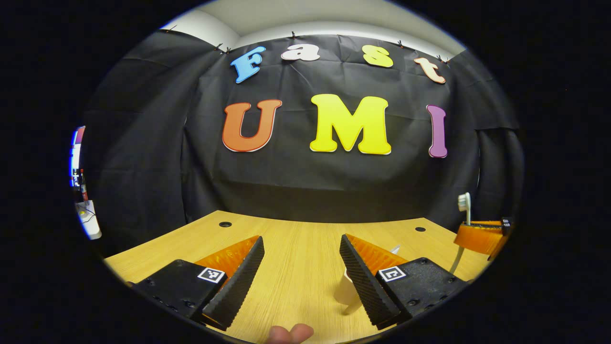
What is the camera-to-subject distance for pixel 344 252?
12.5 cm

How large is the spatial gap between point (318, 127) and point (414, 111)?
0.467m

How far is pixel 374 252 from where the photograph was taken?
0.098 meters

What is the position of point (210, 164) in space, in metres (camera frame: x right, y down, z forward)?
(-0.413, -0.055, 0.579)

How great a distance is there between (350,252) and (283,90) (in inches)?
28.36

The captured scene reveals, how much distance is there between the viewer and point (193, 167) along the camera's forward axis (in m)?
0.564

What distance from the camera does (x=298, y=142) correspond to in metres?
0.583

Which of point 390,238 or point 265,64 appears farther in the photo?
point 265,64

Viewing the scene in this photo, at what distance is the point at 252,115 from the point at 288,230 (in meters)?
0.552

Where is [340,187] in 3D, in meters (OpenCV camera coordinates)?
(0.139, 0.051, 0.571)

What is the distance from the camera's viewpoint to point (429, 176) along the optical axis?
21.01 inches

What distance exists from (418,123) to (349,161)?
0.398 meters

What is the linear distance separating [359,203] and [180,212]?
2.568 ft

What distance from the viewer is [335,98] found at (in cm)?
56.1

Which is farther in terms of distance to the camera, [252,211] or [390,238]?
[252,211]

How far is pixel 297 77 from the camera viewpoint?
0.584 metres

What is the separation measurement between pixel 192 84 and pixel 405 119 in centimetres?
103.6

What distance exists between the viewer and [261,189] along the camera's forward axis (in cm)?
59.5

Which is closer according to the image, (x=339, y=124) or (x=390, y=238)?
(x=390, y=238)

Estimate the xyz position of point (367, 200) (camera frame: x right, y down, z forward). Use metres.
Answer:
(0.253, 0.115, 0.569)

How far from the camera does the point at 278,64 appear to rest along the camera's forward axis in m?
0.590
